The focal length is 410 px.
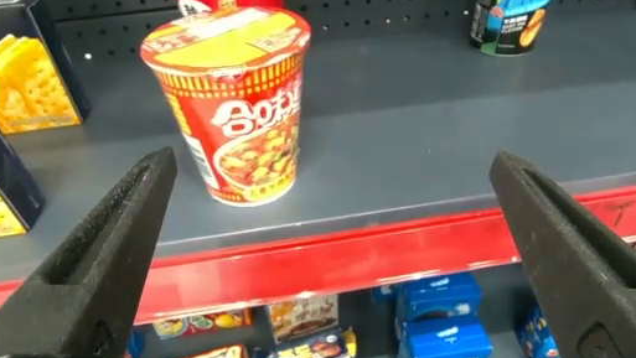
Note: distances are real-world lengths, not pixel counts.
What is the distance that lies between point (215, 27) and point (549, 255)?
23.0 centimetres

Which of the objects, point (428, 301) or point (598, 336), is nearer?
point (598, 336)

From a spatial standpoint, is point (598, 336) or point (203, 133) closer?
point (598, 336)

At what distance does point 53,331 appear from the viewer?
6.4 cm

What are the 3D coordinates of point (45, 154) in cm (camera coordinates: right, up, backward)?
(-23.2, 2.1, -33.5)

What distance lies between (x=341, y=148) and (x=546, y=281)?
0.242 m

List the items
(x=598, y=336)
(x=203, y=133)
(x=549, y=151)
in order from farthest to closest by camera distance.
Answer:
1. (x=549, y=151)
2. (x=203, y=133)
3. (x=598, y=336)

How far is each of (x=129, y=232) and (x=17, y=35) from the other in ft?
1.076

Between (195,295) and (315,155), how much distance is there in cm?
13.8

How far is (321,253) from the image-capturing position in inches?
10.69

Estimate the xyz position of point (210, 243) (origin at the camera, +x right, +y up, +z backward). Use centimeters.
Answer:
(-7.1, -4.2, -26.4)

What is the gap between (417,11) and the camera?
1.613ft

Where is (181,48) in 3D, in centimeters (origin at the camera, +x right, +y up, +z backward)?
(-8.0, 7.6, -23.5)

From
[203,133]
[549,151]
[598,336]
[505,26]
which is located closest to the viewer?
[598,336]

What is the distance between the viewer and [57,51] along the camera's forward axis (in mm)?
345

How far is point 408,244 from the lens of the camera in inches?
11.00

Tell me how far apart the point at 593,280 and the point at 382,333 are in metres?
0.627

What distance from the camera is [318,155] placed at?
326mm

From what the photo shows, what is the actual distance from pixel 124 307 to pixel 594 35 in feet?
1.865

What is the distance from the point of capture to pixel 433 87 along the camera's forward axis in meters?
0.402

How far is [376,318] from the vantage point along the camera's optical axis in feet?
2.227

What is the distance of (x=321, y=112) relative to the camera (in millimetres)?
370

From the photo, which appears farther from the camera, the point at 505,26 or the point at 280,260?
the point at 505,26
